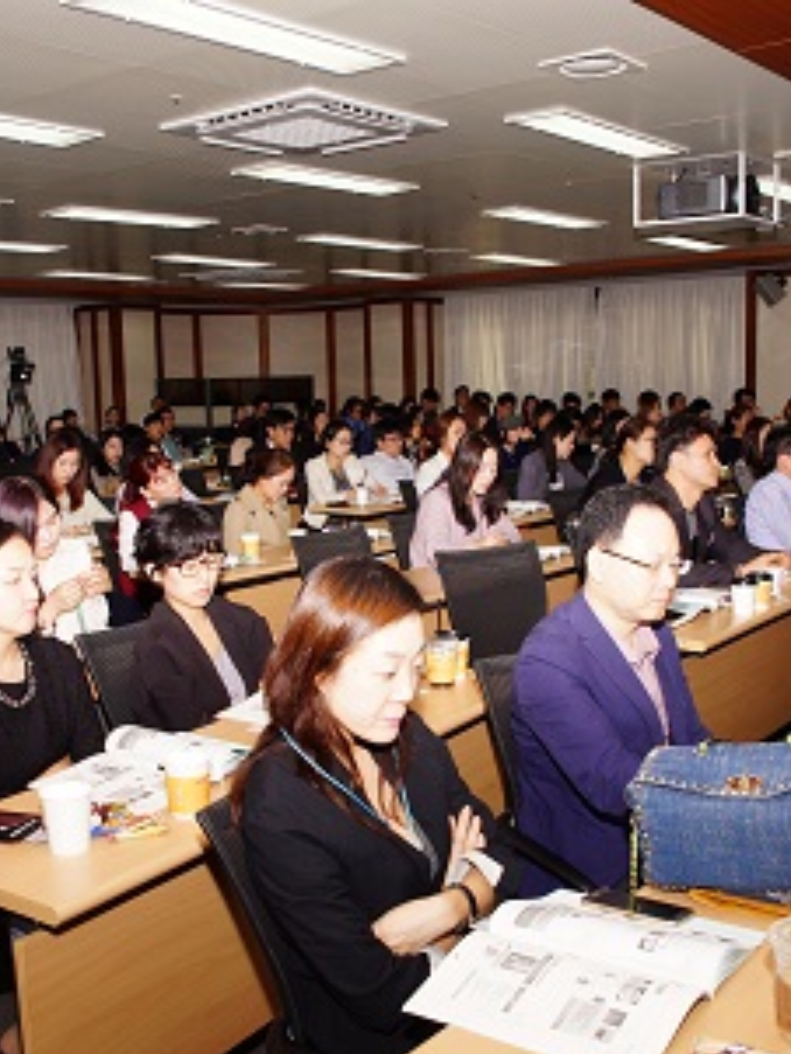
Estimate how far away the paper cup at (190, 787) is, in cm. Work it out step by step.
Endpoints: (190, 747), (190, 818)
Physical size ≈ 16.4 cm
Apparent size = 818 - 747 = 71 px
Focal length ≈ 1180 px
Depth = focal length · physical size / apparent size = 1180 · 16.4 / 71 = 272.6 cm
